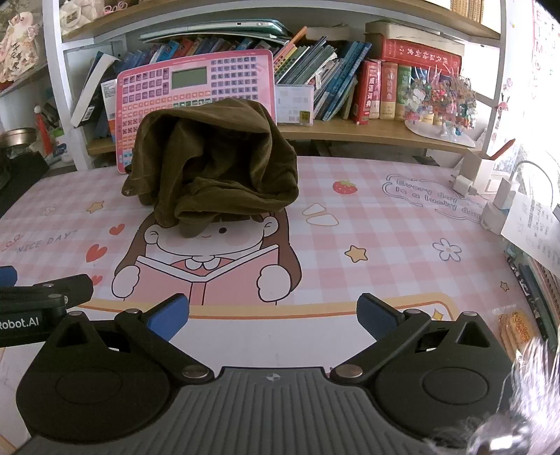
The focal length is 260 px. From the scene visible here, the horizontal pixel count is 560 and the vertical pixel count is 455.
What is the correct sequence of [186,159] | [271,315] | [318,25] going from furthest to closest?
[318,25]
[186,159]
[271,315]

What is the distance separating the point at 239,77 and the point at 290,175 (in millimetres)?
260

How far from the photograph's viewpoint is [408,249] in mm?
274

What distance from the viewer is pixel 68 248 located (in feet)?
0.94

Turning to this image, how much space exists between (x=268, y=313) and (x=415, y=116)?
48.7 centimetres

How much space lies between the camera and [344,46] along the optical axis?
1.405ft

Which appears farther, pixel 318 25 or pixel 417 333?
pixel 318 25

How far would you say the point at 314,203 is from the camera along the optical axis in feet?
1.13

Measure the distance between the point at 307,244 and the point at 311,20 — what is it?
0.54m

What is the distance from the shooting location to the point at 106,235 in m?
0.30

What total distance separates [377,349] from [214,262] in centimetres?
22.2

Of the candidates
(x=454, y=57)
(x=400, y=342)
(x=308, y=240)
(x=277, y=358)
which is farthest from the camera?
(x=454, y=57)

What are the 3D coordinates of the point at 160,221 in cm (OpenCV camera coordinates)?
(-12.5, -1.3, 27.8)

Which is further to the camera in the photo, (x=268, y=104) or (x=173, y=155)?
(x=268, y=104)

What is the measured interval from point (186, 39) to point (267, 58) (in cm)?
17.6

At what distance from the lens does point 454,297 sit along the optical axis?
216 millimetres

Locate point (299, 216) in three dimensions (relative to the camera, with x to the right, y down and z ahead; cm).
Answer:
(3.6, -2.0, 32.2)

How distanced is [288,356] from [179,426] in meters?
0.17

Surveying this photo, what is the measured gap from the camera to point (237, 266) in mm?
263

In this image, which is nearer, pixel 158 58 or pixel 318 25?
pixel 158 58

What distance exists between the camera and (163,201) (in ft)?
0.85

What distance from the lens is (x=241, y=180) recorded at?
0.950 ft

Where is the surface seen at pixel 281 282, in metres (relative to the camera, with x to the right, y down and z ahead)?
(0.010, 0.047, 0.247)
